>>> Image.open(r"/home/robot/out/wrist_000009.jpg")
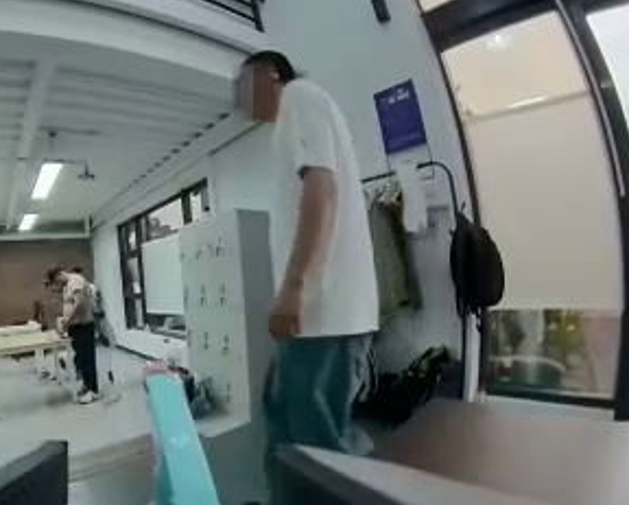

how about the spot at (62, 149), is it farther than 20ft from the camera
No.
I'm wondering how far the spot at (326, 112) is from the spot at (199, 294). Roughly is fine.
8ft.
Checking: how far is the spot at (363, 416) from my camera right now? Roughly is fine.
7ft.
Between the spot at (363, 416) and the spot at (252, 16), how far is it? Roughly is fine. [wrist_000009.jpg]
11ft.
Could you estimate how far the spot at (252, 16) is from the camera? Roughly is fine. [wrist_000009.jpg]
9ft.
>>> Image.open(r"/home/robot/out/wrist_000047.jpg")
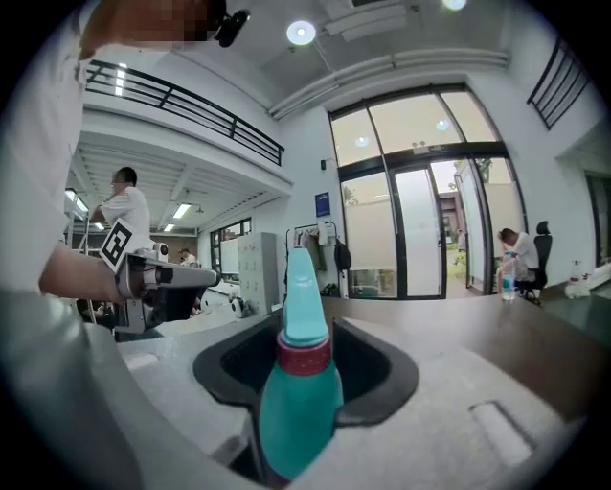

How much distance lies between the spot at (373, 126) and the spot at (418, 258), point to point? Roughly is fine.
9ft.
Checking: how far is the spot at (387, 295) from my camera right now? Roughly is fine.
8ft.
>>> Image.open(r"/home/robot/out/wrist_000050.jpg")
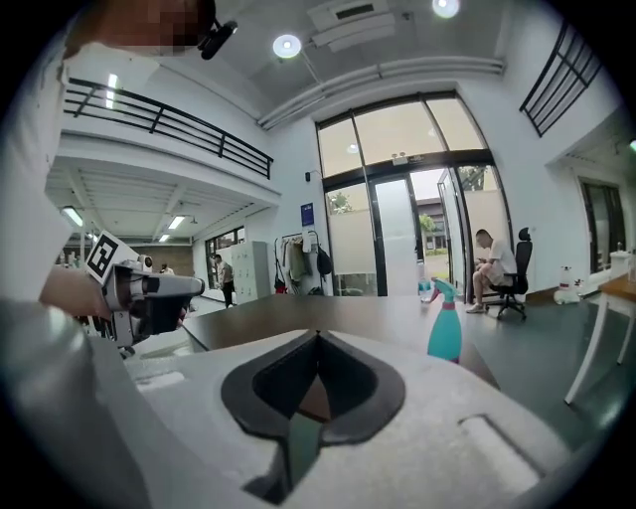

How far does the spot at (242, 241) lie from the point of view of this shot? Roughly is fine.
14ft.
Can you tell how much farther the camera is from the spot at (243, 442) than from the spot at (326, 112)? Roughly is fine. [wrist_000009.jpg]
3ft.
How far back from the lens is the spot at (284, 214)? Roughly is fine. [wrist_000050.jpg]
10ft.
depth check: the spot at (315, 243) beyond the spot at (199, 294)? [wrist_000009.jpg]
No.
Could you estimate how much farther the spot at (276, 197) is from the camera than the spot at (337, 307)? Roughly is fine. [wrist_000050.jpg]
8ft.
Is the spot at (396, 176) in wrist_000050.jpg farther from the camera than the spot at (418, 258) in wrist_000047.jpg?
Yes.
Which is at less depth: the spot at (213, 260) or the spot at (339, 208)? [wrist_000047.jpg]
The spot at (339, 208).
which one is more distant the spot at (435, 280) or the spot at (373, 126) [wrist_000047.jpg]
The spot at (373, 126).
